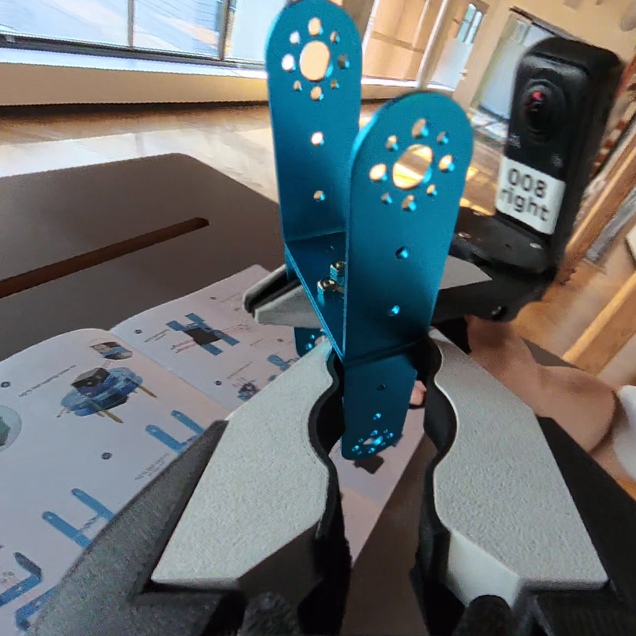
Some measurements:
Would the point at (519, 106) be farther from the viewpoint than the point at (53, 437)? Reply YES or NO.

NO

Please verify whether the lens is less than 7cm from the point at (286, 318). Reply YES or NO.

NO

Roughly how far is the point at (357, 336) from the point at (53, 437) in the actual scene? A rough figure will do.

About 28cm

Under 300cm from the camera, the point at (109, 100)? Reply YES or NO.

NO

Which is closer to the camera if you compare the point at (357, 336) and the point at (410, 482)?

The point at (357, 336)

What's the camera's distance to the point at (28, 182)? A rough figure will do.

About 58cm

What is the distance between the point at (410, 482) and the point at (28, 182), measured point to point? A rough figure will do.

About 54cm

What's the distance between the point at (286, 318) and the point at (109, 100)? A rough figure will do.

About 450cm

